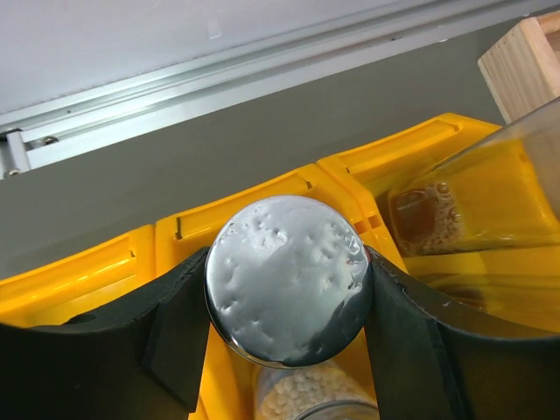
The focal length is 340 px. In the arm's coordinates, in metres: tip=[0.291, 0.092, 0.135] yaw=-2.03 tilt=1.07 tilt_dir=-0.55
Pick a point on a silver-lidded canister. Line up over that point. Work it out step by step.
Silver-lidded canister: at (287, 278)
Going straight down, the gripper lands at: (286, 254)
Error right in the image: about -0.005 m
Error up in the image: about -0.010 m
Image right, in the arm's axes = (cos(yaw), sin(yaw)) = (cos(-2.03), sin(-2.03)) = (-0.443, -0.896)
Image up, in the arm's axes = (-sin(yaw), cos(yaw)) = (0.896, -0.443)
Move = error right * image right + error up * image up = -0.005 * (-0.443, -0.896) + (-0.010) * (0.896, -0.443) = (-0.007, 0.009) m
New position = tip + move = (0.291, 0.092) + (-0.007, 0.009) = (0.284, 0.101) m
Length of the move = sqrt((-0.007)^2 + 0.009^2) = 0.011 m
Lined up before moving (within 0.02 m)? 0.011 < 0.02, so yes
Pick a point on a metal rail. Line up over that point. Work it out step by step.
Metal rail: at (219, 79)
Going straight down, the gripper lands at: (286, 254)
Error right in the image: about -0.041 m
Error up in the image: about 0.171 m
Image right, in the arm's axes = (cos(yaw), sin(yaw)) = (cos(-2.03), sin(-2.03)) = (-0.443, -0.896)
Image up, in the arm's axes = (-sin(yaw), cos(yaw)) = (0.896, -0.443)
Move = error right * image right + error up * image up = -0.041 * (-0.443, -0.896) + 0.171 * (0.896, -0.443) = (0.171, -0.039) m
New position = tip + move = (0.291, 0.092) + (0.171, -0.039) = (0.462, 0.053) m
Length of the move = sqrt(0.171^2 + (-0.039)^2) = 0.175 m
Lined up before moving (within 0.02 m)? 0.175 >= 0.02, so no
